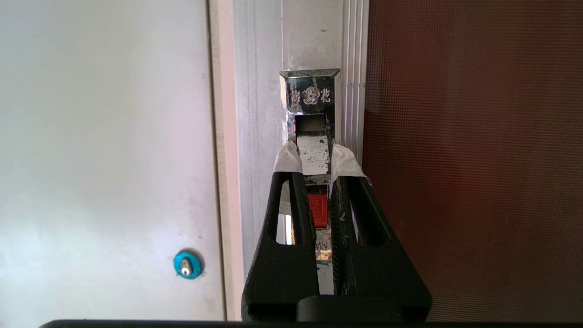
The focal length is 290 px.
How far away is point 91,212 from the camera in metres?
0.446

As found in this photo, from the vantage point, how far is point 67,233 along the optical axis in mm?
462

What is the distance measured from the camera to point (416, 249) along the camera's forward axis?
0.355 m

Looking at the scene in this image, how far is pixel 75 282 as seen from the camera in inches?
18.82

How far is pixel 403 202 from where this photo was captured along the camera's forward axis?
0.348m
